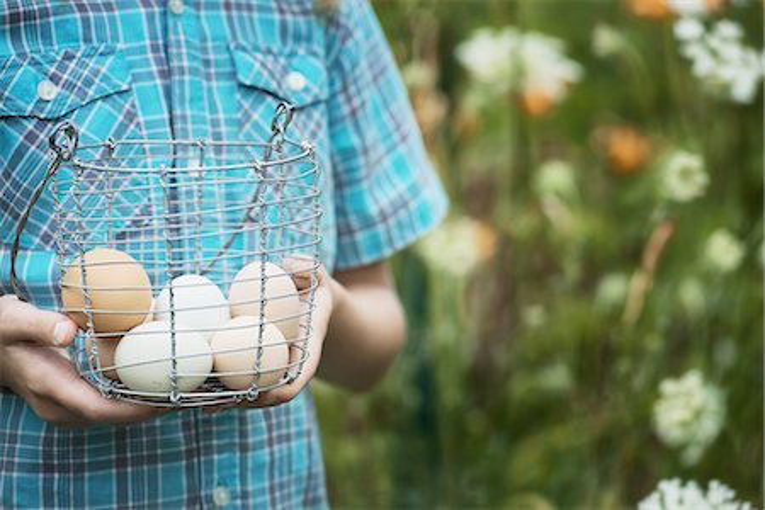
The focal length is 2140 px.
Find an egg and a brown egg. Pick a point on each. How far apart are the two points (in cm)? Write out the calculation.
Egg: pixel (157, 357), depth ≈ 119.2 cm
Brown egg: pixel (107, 291), depth ≈ 120.5 cm
Gap across the image ≈ 4.7 cm
Depth gap = 120.5 - 119.2 = 1.3 cm
Total distance = √(gap across the image² + depth gap²) = √(4.7² + 1.3²) = 4.9 cm
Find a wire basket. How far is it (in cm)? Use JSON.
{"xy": [186, 260], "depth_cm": 129.3}
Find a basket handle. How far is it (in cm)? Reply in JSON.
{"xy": [62, 153], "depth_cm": 120.1}
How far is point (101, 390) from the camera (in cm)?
121.5
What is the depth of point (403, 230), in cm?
157.3
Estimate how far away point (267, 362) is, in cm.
121.7
